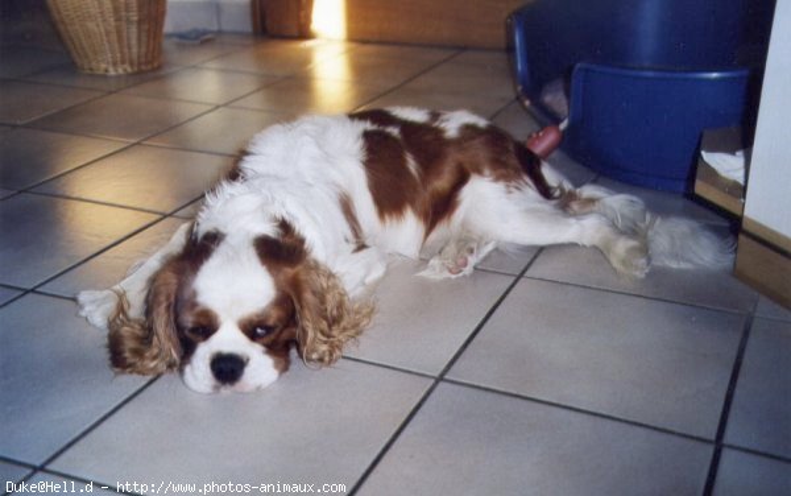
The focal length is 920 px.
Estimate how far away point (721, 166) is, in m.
2.32
